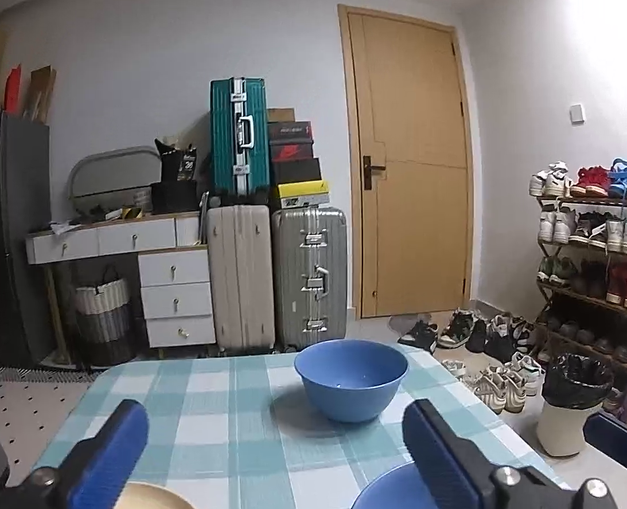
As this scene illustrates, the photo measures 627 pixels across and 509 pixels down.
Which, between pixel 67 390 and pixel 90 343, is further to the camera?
pixel 90 343

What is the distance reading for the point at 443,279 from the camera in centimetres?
241.0

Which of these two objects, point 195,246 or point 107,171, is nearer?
point 195,246

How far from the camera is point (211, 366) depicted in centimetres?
64.7

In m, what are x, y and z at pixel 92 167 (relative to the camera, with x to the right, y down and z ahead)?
(-1.270, -0.564, 1.741)

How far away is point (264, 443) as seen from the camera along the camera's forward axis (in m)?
0.42

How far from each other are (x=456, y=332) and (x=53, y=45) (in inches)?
125.68

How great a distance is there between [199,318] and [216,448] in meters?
1.28

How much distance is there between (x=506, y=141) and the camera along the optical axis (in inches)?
79.77

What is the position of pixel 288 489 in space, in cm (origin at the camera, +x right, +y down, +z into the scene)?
(-2.3, 26.2, 33.2)

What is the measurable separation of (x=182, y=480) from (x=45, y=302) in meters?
1.88

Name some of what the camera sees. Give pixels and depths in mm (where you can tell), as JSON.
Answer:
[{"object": "teal checked cloth", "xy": [254, 440], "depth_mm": 424}, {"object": "shoe rack", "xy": [593, 263]}, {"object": "door", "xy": [410, 165], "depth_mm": 2245}, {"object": "bin", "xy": [571, 412]}, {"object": "smaller blue bowl", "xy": [349, 379]}, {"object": "table stand suitcases", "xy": [283, 273], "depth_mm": 1660}]

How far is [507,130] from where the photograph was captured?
2.00 meters

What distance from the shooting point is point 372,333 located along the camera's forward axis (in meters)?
2.03

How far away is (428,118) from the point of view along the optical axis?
2233mm

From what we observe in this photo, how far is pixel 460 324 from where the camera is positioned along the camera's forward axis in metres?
1.88

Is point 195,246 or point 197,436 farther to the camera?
point 195,246

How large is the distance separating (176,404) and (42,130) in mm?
2068
